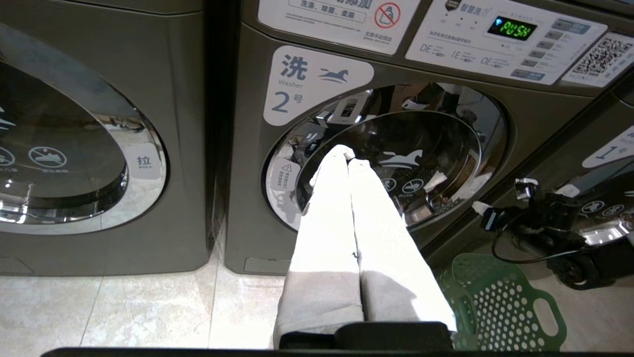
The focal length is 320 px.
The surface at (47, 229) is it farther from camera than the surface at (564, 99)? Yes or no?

yes

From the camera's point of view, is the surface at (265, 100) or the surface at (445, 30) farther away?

the surface at (265, 100)

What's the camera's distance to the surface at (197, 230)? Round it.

around 0.91 m

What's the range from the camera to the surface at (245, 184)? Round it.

around 0.73 m

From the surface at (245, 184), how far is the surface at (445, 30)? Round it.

around 0.49 m

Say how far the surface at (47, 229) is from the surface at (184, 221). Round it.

around 0.29 m

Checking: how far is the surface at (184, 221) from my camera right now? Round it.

around 0.85 m

